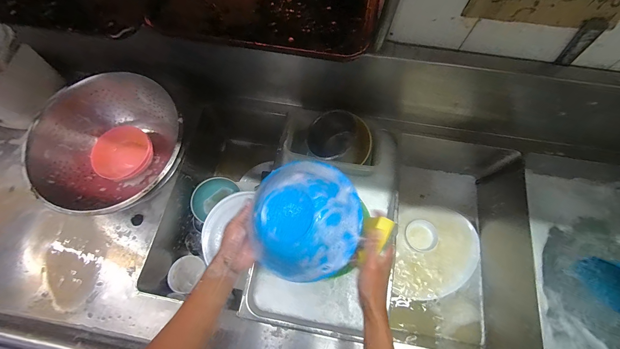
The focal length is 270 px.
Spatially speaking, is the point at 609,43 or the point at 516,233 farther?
the point at 516,233

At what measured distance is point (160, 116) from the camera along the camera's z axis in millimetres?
698

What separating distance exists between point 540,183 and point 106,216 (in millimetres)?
1209

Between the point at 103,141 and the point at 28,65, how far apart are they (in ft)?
0.859

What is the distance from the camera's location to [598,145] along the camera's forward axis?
75.0 cm

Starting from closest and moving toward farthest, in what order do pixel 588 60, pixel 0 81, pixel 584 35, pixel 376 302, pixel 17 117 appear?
pixel 376 302 < pixel 584 35 < pixel 588 60 < pixel 0 81 < pixel 17 117

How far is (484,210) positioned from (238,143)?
0.827m

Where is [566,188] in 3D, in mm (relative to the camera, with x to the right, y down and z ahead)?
(755, 43, 789)

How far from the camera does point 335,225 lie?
0.429m

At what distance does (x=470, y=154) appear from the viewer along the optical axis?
82.1 centimetres

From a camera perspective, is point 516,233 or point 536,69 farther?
point 516,233

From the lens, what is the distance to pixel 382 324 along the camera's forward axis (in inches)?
15.58

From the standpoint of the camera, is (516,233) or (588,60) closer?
(588,60)

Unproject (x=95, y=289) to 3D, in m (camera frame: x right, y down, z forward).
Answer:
(-0.486, 0.261, 0.605)

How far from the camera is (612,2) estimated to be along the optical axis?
0.434 m

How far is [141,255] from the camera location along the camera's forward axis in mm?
619

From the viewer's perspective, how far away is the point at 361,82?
77.3 cm

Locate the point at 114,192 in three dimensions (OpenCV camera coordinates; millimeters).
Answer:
(-479, 44, 656)

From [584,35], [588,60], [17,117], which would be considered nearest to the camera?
[584,35]

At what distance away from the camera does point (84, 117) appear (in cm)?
64.6

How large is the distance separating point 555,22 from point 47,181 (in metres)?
1.060

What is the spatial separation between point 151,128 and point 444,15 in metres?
0.741

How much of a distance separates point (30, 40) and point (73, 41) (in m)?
0.089
